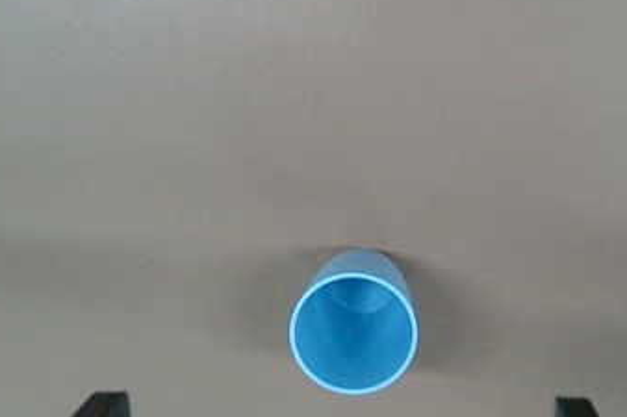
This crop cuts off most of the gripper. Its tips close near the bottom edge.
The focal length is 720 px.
Distance the end effector must still advance to come level with the blue cup at (351, 327)? In centimetres, please. -> 34.8
